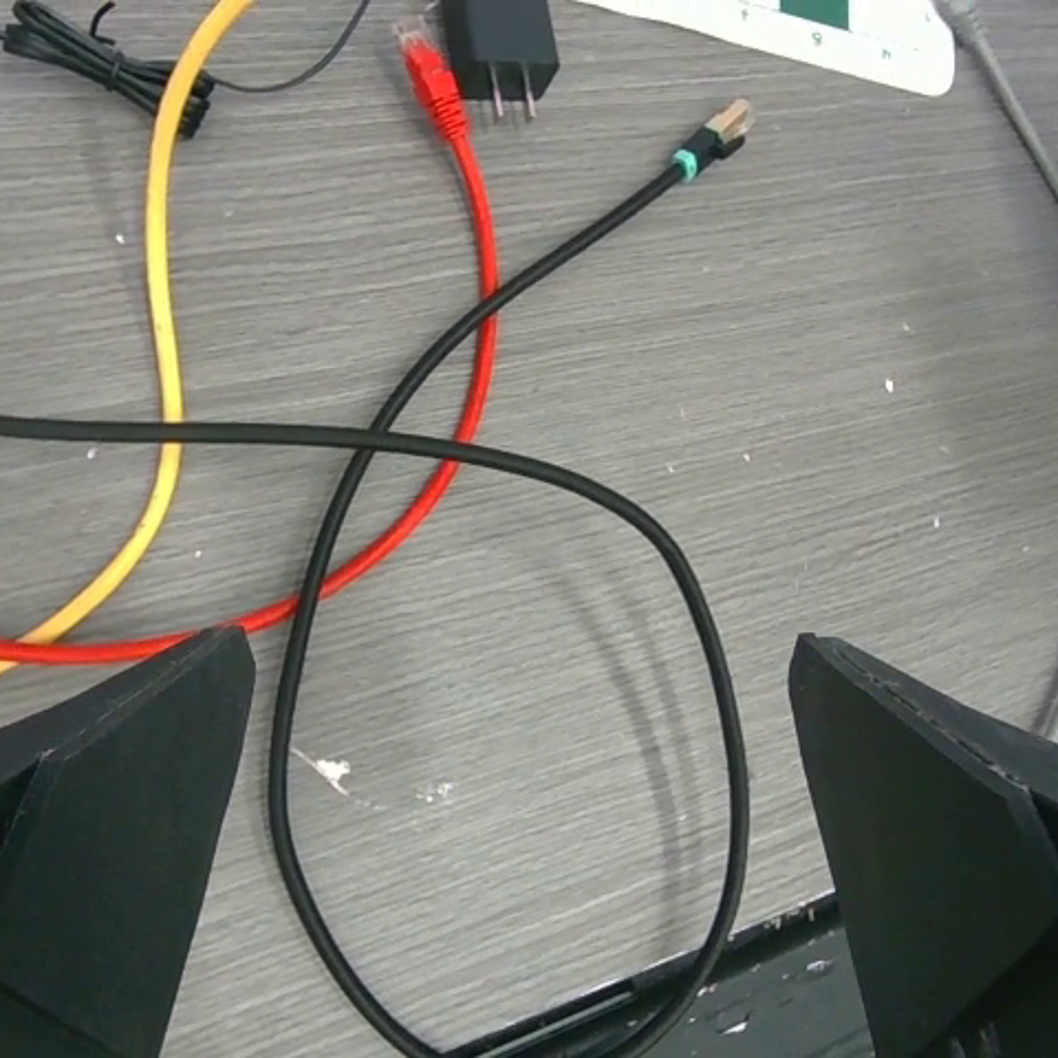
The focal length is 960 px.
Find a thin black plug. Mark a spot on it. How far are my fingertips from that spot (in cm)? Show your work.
Where the fingertips would meet: at (515, 649), depth: about 14.9 cm
Thin black plug: at (499, 82), depth: about 35.2 cm
Ahead = object depth - fingertip depth = 35.2 - 14.9 = 20.3 cm
Right of the fingertips: about -1.0 cm
Down from the fingertips: about -18.5 cm
Total distance = sqrt(ahead^2 + right^2 + down^2) = sqrt(20.3^2 + (-1.0)^2 + (-18.5)^2) = 27.5 cm
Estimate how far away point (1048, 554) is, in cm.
42.6
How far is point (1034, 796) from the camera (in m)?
0.08
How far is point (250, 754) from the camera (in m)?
0.30
